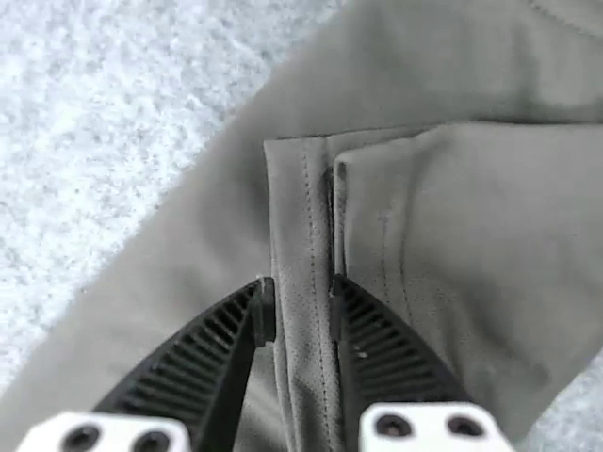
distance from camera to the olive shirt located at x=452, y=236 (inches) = 5.4
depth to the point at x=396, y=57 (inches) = 5.3
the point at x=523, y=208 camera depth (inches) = 5.3
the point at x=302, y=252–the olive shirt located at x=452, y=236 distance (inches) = 1.9
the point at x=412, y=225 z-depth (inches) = 5.4
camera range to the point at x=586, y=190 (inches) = 5.1
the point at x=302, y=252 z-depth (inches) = 5.4
